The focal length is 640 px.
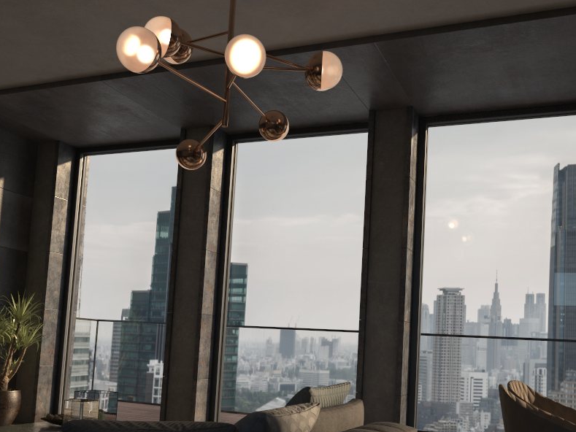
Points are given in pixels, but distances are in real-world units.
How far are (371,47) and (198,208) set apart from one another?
2.44 meters

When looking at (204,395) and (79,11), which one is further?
(204,395)

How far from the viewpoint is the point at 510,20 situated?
413 centimetres

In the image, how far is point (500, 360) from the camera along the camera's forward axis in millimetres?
5071

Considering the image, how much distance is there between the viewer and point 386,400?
5.10 m

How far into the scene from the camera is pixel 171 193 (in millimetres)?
6718

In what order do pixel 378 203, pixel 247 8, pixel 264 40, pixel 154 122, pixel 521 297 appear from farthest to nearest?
pixel 154 122 > pixel 378 203 > pixel 521 297 > pixel 264 40 > pixel 247 8

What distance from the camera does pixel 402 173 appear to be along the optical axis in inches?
215

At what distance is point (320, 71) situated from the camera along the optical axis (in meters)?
3.37

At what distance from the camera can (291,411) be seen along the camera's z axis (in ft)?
7.38

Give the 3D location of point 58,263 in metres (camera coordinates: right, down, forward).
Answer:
(-2.46, 0.52, 6.94)

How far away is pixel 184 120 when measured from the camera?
6.23 meters

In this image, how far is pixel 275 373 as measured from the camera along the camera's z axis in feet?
19.1

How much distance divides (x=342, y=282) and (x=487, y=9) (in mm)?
2602

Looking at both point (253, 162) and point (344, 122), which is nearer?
point (344, 122)

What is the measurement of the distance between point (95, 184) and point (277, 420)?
5.59m

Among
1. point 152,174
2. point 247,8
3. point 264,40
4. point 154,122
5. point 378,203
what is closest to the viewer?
point 247,8

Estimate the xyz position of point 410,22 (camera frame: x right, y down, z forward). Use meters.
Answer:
(0.79, -1.23, 4.29)

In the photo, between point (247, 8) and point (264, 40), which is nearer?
point (247, 8)

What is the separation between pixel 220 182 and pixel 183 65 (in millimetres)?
1509

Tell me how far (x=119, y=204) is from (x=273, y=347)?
238cm

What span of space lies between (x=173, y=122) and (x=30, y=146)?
1.88 m

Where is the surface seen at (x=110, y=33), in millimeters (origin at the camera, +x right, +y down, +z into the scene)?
(-1238, -1265, 4705)
